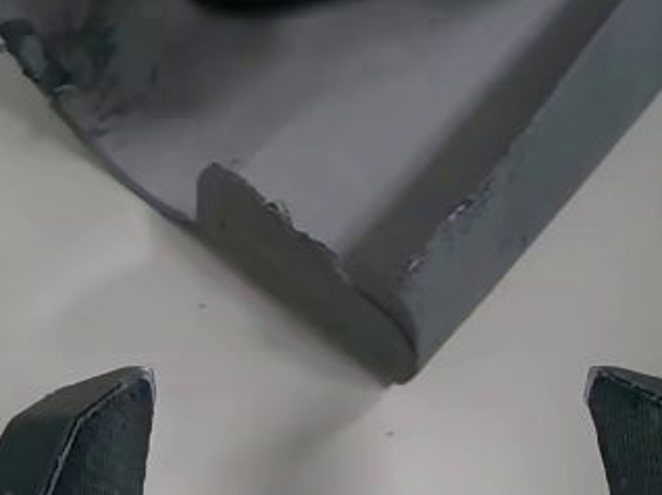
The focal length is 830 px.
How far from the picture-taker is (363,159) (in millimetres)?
186

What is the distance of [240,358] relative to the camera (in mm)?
164

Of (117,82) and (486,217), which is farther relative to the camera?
(117,82)

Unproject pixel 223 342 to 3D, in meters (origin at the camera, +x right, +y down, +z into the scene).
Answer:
(-0.022, 0.020, 0.166)

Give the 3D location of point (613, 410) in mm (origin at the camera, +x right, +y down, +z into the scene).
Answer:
(34, 20, 98)

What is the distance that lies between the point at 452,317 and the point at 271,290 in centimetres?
4.1

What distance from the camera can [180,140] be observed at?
0.629 feet

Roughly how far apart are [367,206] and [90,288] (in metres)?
0.062

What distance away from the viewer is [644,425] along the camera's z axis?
89mm

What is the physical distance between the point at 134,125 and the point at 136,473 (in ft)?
0.387

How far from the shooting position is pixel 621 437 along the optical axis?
3.75 inches

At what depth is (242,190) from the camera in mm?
154

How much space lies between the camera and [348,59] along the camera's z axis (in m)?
0.201

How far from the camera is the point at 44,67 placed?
0.186m

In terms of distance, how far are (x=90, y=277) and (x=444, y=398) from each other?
3.10 inches

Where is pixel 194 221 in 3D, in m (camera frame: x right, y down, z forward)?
(-0.030, -0.005, 0.179)

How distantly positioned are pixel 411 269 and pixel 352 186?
5.1 cm

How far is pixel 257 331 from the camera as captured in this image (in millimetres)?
167
